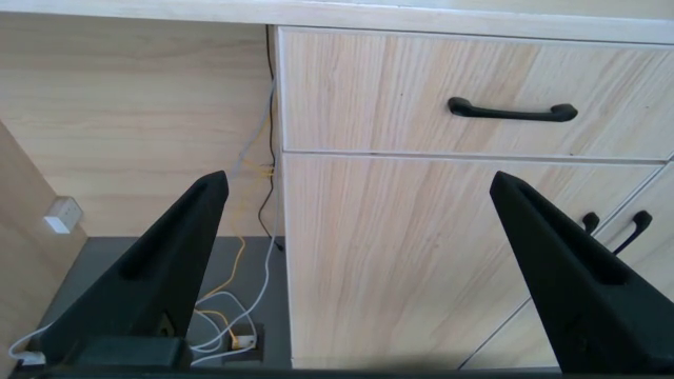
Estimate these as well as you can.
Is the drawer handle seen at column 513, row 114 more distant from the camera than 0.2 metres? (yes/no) Yes.
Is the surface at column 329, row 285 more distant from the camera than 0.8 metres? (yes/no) No.
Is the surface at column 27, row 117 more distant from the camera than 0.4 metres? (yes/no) Yes.
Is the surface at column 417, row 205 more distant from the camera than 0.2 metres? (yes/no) Yes.
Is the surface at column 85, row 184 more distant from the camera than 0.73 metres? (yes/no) Yes.
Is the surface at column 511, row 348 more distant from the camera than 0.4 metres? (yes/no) Yes.
